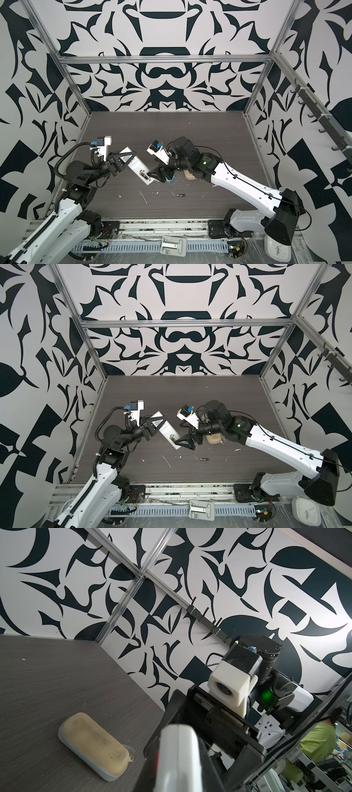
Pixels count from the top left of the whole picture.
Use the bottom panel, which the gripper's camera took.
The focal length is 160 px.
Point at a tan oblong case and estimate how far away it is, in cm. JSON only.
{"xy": [93, 745], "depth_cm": 36.7}
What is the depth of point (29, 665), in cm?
46.8
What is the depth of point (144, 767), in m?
0.071
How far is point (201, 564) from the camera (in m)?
0.782
